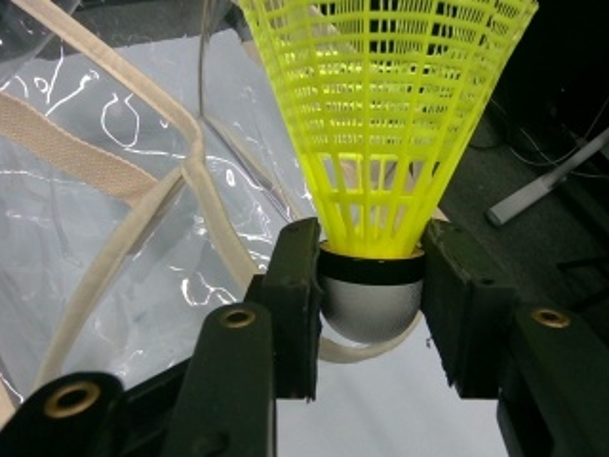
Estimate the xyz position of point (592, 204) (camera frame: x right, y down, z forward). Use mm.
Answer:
(1152, -95, 1560)

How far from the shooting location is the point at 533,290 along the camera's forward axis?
1266 millimetres

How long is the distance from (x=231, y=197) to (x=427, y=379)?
0.233 metres

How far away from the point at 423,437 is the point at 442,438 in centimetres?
1.7

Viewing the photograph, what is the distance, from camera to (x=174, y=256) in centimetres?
33.8

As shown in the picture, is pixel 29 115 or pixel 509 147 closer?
pixel 29 115

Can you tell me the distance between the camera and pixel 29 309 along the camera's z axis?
0.292m

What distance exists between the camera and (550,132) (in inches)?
66.04

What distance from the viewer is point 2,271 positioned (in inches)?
11.74

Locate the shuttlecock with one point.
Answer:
[381,122]

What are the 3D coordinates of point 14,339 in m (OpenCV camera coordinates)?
(-0.187, 0.072, 0.281)

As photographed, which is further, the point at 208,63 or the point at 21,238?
the point at 208,63

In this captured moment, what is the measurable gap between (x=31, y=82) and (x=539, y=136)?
5.828ft

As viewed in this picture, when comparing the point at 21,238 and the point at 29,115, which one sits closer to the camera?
the point at 29,115

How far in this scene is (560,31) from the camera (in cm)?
141.1

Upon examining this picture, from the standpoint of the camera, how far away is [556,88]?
1551mm

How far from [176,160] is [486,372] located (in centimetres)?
35.3

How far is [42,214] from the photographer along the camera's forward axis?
32.4cm
